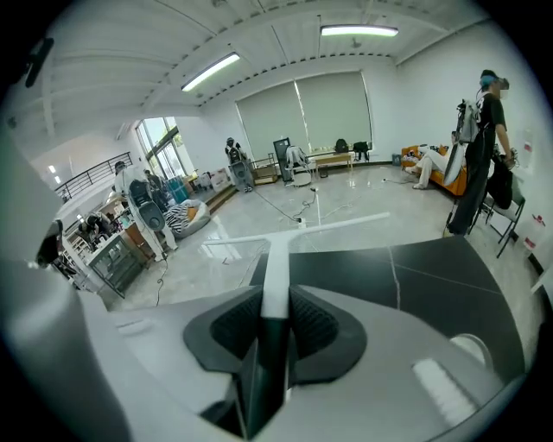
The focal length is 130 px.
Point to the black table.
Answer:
(416,277)

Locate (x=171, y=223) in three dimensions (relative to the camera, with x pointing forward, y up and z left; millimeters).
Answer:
(2203, -44, 2070)

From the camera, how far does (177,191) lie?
407.2 centimetres

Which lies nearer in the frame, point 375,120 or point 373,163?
point 375,120

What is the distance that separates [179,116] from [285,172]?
11.445 ft

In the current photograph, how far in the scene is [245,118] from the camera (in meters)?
3.314

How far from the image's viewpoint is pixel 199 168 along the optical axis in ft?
14.739

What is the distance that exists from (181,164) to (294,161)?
17.781 ft

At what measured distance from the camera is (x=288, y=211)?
207.0cm

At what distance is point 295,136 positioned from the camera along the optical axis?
3.402 meters

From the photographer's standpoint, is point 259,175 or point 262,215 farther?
point 259,175

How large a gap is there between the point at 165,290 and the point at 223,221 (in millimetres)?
1535

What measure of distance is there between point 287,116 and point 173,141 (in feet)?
16.243

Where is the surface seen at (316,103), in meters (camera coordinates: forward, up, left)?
(2.724, 3.187, -1.116)

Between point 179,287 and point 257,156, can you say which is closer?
point 179,287

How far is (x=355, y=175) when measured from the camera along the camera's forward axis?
2.696 meters

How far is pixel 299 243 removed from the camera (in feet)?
4.599

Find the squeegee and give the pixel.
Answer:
(275, 258)

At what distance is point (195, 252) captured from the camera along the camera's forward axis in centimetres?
178.5
